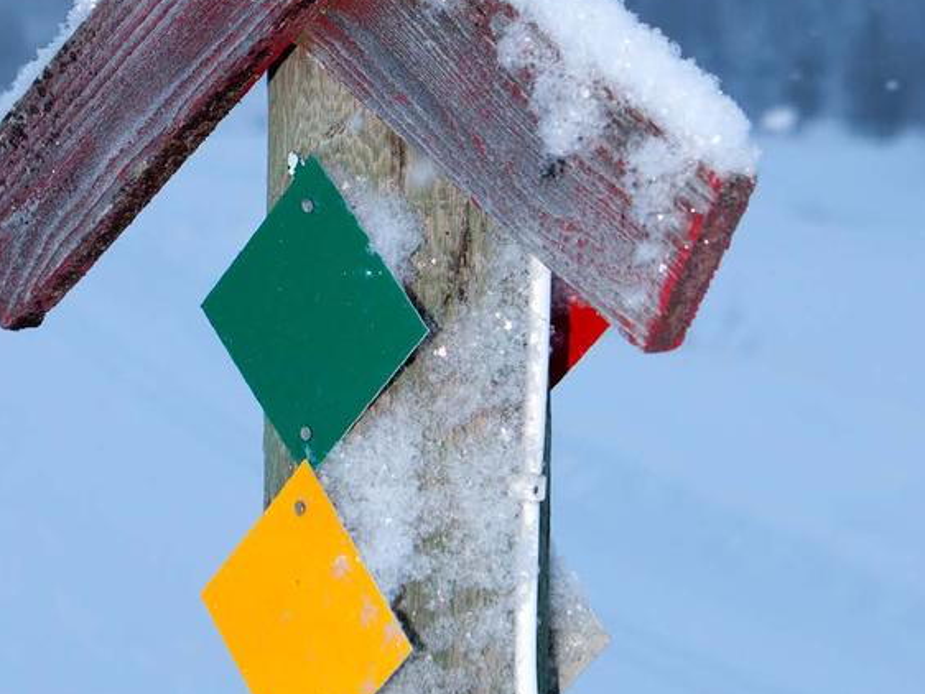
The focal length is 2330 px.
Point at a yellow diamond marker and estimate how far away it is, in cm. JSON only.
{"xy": [305, 620], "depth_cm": 107.6}
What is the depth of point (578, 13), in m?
0.945
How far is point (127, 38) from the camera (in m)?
1.080
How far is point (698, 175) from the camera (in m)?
0.897
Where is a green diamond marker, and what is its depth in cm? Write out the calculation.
Pixel: (313, 316)
Opposite edges: (302, 161), (325, 458)
Size in pixels = sqrt((325 - 302)^2 + (458 - 161)^2) = 298 px
Actual size: about 13.6 cm
Depth = focal length * actual size / size in pixels = 2330 * 13.6 / 298 = 106.3 cm
